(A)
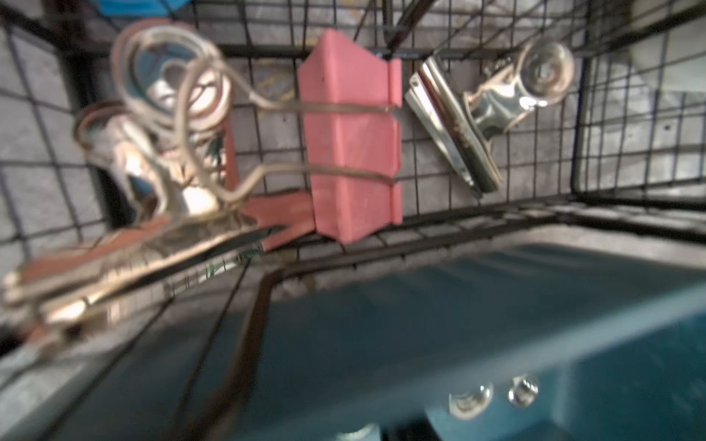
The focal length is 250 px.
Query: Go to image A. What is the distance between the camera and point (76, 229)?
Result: 7.6 centimetres
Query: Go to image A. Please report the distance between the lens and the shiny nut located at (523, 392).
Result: 12.7 centimetres
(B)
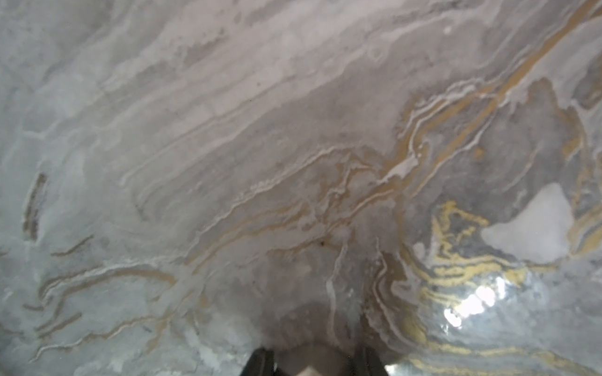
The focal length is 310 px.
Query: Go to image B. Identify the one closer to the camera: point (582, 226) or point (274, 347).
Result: point (582, 226)
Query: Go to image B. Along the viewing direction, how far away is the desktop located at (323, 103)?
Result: 8.3 centimetres
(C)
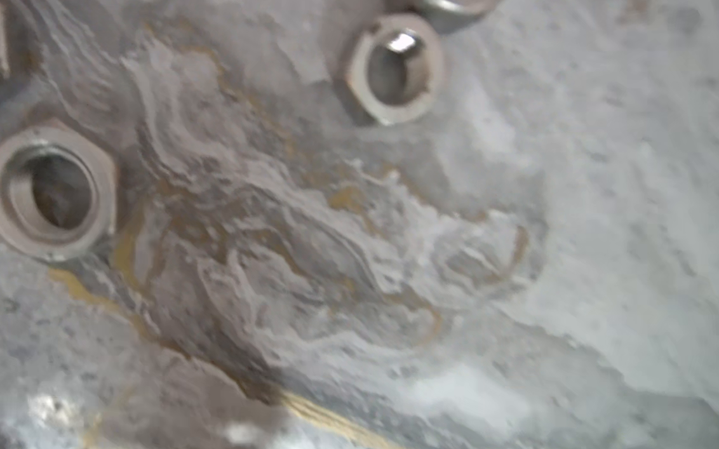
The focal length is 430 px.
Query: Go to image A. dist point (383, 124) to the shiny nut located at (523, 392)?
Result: 14.5 centimetres
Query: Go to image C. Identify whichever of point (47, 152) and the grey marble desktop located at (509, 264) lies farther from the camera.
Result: the grey marble desktop located at (509, 264)
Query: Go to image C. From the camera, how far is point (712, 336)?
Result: 14.0 centimetres
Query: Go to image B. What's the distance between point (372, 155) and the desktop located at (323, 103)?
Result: 1.8 centimetres
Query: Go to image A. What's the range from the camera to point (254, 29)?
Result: 7.5 centimetres
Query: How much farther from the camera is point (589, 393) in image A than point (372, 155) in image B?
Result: 3.7 centimetres
